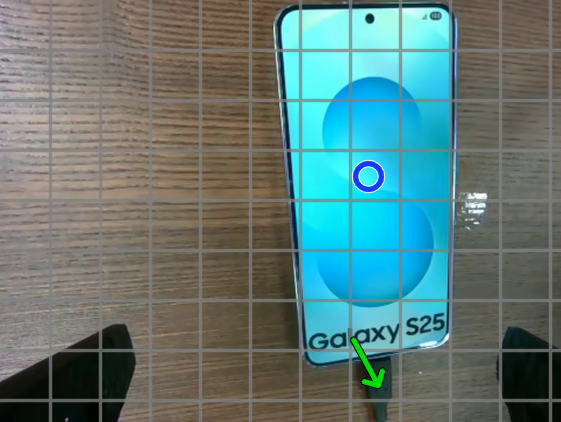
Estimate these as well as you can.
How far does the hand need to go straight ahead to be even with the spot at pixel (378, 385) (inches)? 2.2 inches
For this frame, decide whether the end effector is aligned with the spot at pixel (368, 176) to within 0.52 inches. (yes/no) no
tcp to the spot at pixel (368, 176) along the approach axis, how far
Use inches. 2.8 inches
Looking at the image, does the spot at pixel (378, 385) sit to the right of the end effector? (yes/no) yes
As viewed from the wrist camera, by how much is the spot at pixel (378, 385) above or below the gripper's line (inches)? down 3.2 inches
